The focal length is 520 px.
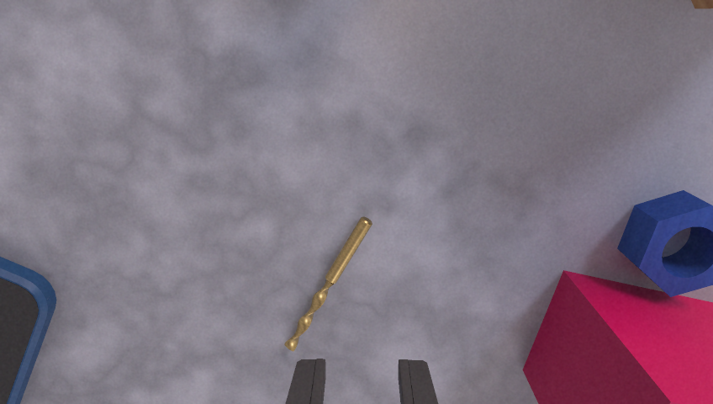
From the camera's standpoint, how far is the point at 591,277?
0.165m

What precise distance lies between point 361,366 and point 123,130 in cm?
10.8

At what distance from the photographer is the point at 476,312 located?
0.559 feet

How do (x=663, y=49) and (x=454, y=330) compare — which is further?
(x=454, y=330)

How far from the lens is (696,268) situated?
0.153m

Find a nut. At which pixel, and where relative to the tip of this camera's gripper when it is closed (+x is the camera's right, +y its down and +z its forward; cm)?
[657, 231], offset (8.4, -3.4, 1.4)

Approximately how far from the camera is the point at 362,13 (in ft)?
0.456

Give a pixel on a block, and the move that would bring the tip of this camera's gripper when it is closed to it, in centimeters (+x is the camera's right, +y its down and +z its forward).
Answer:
[621, 346], offset (6.5, -0.6, -0.4)

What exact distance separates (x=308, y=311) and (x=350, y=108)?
0.067m

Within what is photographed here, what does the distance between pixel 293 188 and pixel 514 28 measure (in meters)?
0.077

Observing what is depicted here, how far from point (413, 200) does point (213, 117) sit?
64 mm

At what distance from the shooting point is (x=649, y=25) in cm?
14.0

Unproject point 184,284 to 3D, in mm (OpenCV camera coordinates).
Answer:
(-56, 27, 167)

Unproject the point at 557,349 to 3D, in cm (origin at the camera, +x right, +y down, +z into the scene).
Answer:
(6.2, 4.5, 15.8)

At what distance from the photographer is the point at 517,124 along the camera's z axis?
0.149 metres

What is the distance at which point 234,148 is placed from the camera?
152 mm

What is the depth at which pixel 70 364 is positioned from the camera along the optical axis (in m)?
0.178
